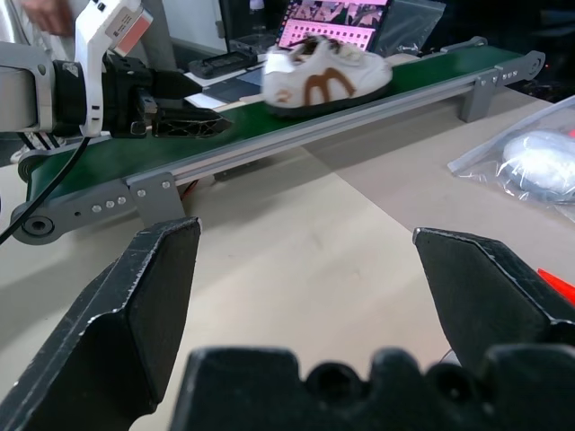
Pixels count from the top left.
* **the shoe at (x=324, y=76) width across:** 0.077 m
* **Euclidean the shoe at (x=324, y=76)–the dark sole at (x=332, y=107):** 0.036 m
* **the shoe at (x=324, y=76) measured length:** 0.140 m
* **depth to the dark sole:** 0.390 m
